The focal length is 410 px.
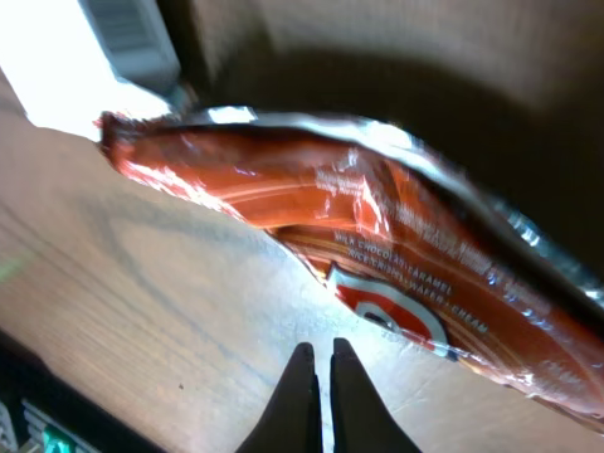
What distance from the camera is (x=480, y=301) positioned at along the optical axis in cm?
9.1

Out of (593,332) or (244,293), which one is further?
(244,293)

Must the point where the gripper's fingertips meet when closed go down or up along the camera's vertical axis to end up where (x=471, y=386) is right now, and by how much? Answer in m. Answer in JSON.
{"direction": "down", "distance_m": 0.019}

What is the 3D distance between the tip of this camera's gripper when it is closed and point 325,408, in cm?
2.3

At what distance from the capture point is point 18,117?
17.3cm

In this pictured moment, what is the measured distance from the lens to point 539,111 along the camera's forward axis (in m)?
0.092

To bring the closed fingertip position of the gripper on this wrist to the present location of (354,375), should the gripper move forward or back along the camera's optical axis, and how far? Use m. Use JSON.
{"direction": "back", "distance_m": 0.021}

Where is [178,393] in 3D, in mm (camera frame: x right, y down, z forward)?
(-66, 89, 219)

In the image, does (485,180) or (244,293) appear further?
(244,293)

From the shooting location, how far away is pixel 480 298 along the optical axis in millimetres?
91

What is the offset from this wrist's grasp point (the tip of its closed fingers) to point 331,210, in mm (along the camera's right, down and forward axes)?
(4, -38, 2)

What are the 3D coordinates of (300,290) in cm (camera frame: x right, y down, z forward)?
(-0.1, 2.3, 14.9)

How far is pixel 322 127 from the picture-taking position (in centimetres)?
9.2

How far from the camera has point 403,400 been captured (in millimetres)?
151

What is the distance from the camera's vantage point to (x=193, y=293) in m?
0.176

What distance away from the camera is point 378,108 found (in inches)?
4.25

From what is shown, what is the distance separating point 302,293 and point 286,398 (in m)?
0.082

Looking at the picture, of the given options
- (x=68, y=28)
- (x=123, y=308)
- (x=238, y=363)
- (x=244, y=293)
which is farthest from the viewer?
(x=123, y=308)

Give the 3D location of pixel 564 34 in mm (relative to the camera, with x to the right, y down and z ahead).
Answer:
(56, -41, 84)

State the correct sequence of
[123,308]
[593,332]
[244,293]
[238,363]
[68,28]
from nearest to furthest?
[593,332] < [68,28] < [244,293] < [238,363] < [123,308]

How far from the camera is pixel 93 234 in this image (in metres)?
0.188

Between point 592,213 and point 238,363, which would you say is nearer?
point 592,213

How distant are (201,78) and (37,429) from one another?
28.9cm

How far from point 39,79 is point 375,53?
9.8cm

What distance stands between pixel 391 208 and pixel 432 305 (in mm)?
27

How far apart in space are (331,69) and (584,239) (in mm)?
78
